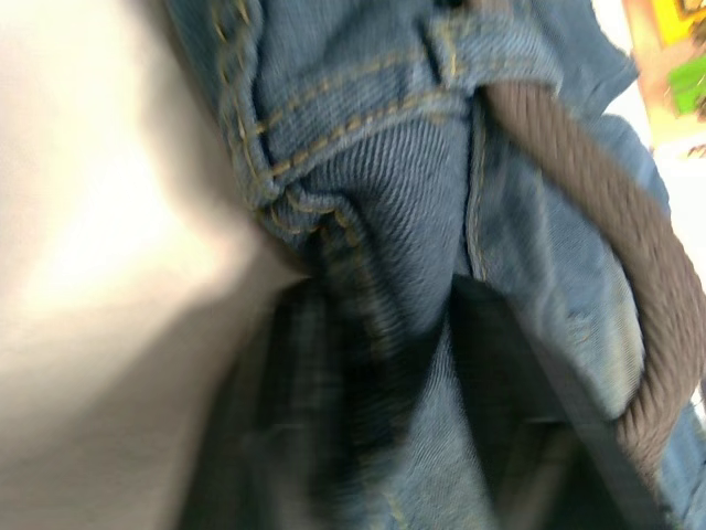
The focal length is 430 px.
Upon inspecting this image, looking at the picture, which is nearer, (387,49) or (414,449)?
(387,49)

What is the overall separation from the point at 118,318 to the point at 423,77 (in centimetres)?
6.4

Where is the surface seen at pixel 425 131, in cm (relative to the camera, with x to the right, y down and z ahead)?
(1.2, -2.2, 7.2)

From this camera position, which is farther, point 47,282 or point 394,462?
point 394,462

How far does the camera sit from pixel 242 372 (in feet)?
0.219

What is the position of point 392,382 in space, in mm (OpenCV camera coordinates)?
(8, 24, 86)

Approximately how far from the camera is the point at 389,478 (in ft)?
0.301

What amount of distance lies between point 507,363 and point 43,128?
8.2 centimetres

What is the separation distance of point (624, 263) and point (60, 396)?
99mm

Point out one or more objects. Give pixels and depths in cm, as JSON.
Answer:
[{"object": "belt", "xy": [671, 298], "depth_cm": 7.7}]

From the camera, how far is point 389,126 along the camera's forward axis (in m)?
0.069

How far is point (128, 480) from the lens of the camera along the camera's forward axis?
0.071 meters

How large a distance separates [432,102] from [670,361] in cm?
6.6

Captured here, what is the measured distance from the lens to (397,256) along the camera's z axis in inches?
3.06

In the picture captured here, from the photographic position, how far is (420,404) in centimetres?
8.9

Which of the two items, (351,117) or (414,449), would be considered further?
(414,449)

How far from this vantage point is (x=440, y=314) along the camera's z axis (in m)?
0.086

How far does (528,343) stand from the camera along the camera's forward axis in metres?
0.072
